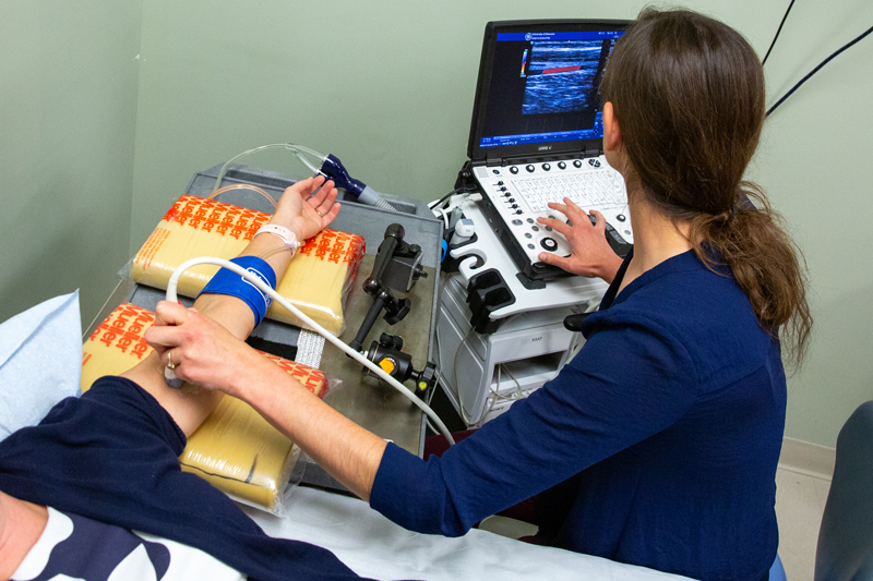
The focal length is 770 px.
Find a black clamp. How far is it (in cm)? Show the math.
Position in the image: (382, 288)
Edge pixels: (360, 350), (402, 226)
Span in pixels = √((402 - 360)² + (350 - 226)²) = 131 px
Physical span ≈ 21.9 cm
Distance from the camera = focal length × physical span / span in pixels = 770 × 21.9 / 131 = 128.7 cm
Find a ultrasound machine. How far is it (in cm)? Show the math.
Position in the image: (516, 193)
Edge pixels: (483, 422), (559, 20)
Span in pixels = √((559 - 483)² + (422 - 20)²) = 409 px
Physical span ≈ 85.5 cm
Distance from the camera = focal length × physical span / span in pixels = 770 × 85.5 / 409 = 161.0 cm
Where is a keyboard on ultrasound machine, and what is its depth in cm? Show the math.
Position in the image: (534, 198)
Edge pixels: (486, 212), (626, 202)
Span in pixels = √((626 - 486)² + (212 - 202)²) = 140 px
Physical span ≈ 30.0 cm
Distance from the camera = focal length × physical span / span in pixels = 770 × 30.0 / 140 = 165.0 cm
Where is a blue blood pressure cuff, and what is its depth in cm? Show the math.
Position in the image: (243, 285)
Edge pixels: (212, 277), (274, 288)
Span in pixels = √((274 - 212)² + (288 - 277)²) = 63 px
Physical span ≈ 9.8 cm
Distance from the camera = focal length × physical span / span in pixels = 770 × 9.8 / 63 = 119.8 cm
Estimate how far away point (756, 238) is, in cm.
107.8
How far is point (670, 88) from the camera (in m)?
1.036
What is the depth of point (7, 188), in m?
1.358
